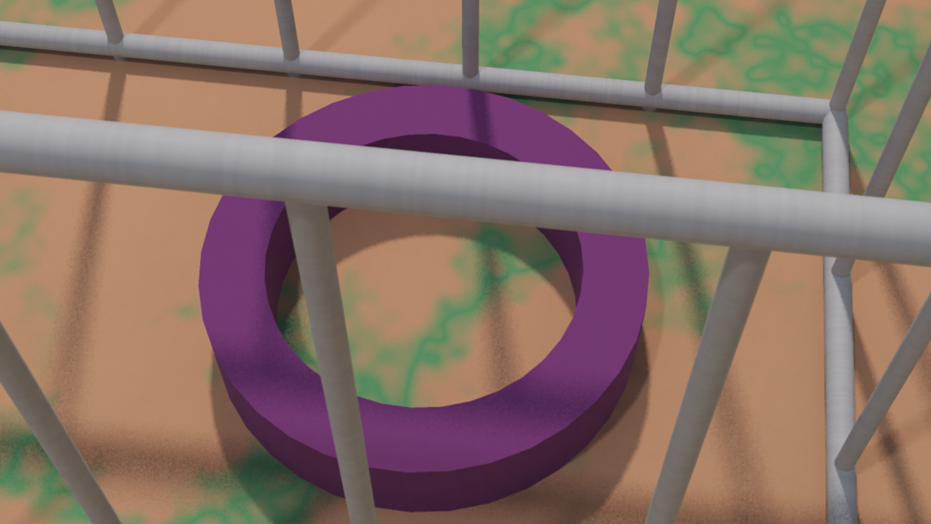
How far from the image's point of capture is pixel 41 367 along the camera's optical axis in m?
0.34

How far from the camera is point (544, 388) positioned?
1.030ft

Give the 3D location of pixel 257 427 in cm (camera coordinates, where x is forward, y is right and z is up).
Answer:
(32.4, -4.9, -3.9)

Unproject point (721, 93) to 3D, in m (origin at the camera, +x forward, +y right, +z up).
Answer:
(0.378, 0.069, 0.046)

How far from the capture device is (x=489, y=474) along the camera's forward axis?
0.31 metres

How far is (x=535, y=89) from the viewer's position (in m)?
0.38

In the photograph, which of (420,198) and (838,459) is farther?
(838,459)

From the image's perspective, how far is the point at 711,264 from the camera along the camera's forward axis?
35.9cm

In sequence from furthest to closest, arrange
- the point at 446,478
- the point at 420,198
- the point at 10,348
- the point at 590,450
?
the point at 590,450
the point at 446,478
the point at 10,348
the point at 420,198

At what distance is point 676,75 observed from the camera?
39.1 cm

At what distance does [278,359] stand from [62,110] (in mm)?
115

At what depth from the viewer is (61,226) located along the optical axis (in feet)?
1.20

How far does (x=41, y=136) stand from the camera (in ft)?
0.49

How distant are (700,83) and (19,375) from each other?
0.24m

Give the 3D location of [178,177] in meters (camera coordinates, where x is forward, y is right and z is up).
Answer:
(0.150, -0.031, 0.009)

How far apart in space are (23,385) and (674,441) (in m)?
0.10

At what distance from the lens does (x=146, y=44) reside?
387mm

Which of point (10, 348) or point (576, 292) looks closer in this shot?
point (10, 348)

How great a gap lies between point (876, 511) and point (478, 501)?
0.09 meters

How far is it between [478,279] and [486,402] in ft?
0.17

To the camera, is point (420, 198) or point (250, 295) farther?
point (250, 295)

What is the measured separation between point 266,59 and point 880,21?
0.18m

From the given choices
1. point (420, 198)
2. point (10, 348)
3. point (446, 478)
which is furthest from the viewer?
point (446, 478)
